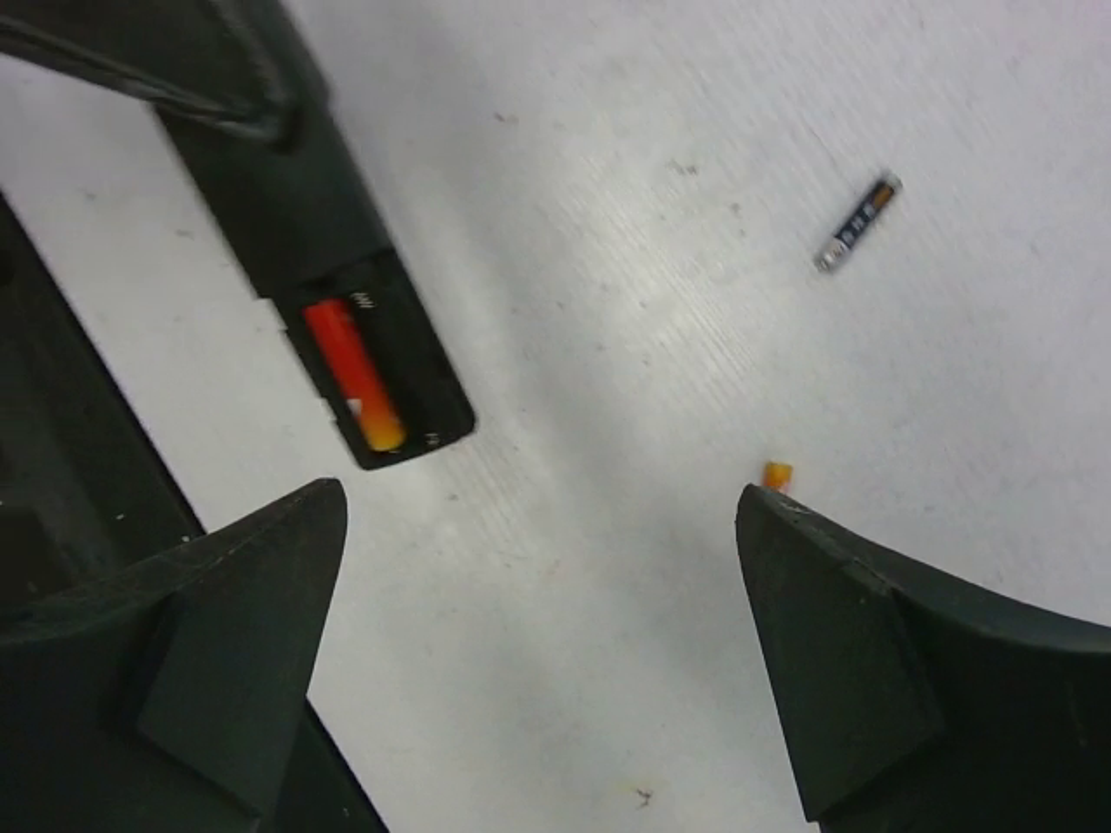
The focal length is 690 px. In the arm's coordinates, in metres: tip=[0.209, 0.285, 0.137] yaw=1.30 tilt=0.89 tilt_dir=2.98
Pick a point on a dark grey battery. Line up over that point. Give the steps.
Dark grey battery: pixel (854, 226)
Where the gripper would land: (587, 465)
Offset right in the image ≈ 0.105 m
Offset up in the image ≈ 0.094 m
Image right, in the arm's axes = (cos(yaw), sin(yaw)) = (cos(1.30), sin(1.30)) = (0.267, 0.964)
Image up, in the arm's axes = (-sin(yaw), cos(yaw)) = (-0.964, 0.267)
Move = offset right · image right + offset up · image up = 0.105 · (0.267, 0.964) + 0.094 · (-0.964, 0.267) = (-0.063, 0.126) m
Target = tip + move = (0.209, 0.285) + (-0.063, 0.126) = (0.146, 0.411) m
Length of the move = √((-0.063)² + 0.126²) = 0.141 m
Lined up to begin with (within 0.02 m)? 0.141 ≥ 0.02, so no
